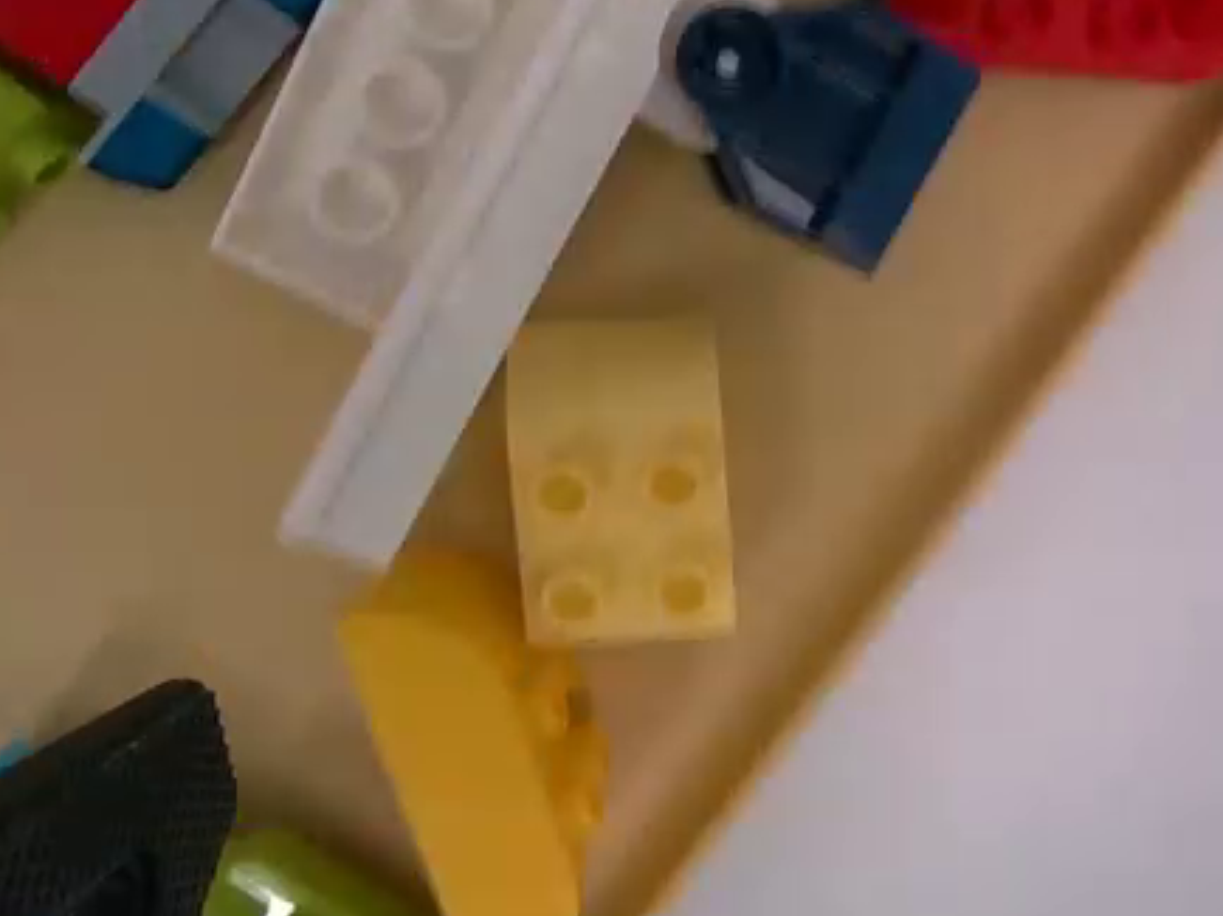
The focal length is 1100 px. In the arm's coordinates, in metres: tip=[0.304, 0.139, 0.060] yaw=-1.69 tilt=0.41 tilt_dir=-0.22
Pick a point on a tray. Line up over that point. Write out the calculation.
Tray: at (917, 455)
Spot straight below the gripper: (741, 546)
Error right in the image ≈ 0.031 m
Error up in the image ≈ 0.011 m
Image right, in the arm's axes = (cos(yaw), sin(yaw)) = (cos(-1.69), sin(-1.69)) = (-0.119, -0.993)
Image up, in the arm's axes = (-sin(yaw), cos(yaw)) = (0.993, -0.119)
Move = error right × image right + error up × image up = 0.031 × (-0.119, -0.993) + 0.011 × (0.993, -0.119) = (0.007, -0.032) m
Goal = tip + move = (0.304, 0.139) + (0.007, -0.032) = (0.311, 0.107) m
Length of the move = √(0.007² + (-0.032)²) = 0.033 m
Lined up to begin with (within 0.02 m)? 0.033 ≥ 0.02, so no
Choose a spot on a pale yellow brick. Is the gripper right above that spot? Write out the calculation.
Pale yellow brick: at (624, 486)
Spot straight below the gripper: (741, 546)
Error right in the image ≈ -0.017 m
Error up in the image ≈ 0.010 m
Image right, in the arm's axes = (cos(yaw), sin(yaw)) = (cos(-1.69), sin(-1.69)) = (-0.119, -0.993)
Image up, in the arm's axes = (-sin(yaw), cos(yaw)) = (0.993, -0.119)
Move = error right × image right + error up × image up = -0.017 × (-0.119, -0.993) + 0.010 × (0.993, -0.119) = (0.012, 0.016) m
Goal = tip + move = (0.304, 0.139) + (0.012, 0.016) = (0.316, 0.155) m
Length of the move = √(0.012² + 0.016²) = 0.02000 m
Lined up (within 0.02 m)? 0.02000 ≥ 0.02, so no
